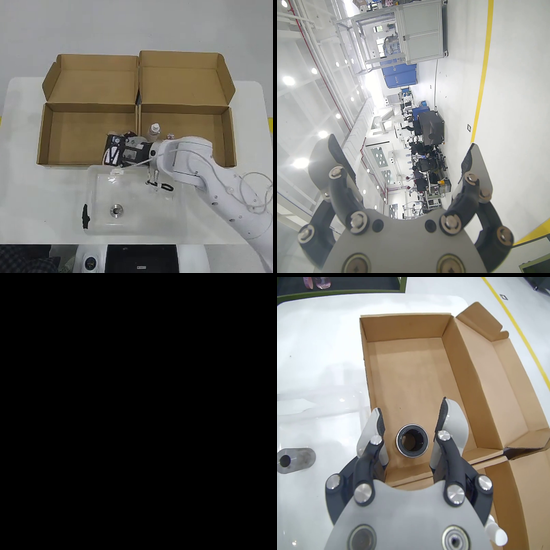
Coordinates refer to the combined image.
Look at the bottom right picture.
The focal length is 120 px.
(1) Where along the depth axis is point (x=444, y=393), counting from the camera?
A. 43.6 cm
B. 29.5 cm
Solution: B
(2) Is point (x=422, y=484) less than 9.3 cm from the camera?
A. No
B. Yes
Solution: A
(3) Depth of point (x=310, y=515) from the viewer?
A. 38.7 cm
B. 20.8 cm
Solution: B
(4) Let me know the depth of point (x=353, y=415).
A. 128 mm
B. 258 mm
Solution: B
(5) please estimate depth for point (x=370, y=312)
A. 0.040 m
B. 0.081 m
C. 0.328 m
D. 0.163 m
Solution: C
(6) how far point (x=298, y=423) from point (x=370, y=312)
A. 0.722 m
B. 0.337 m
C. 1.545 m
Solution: B
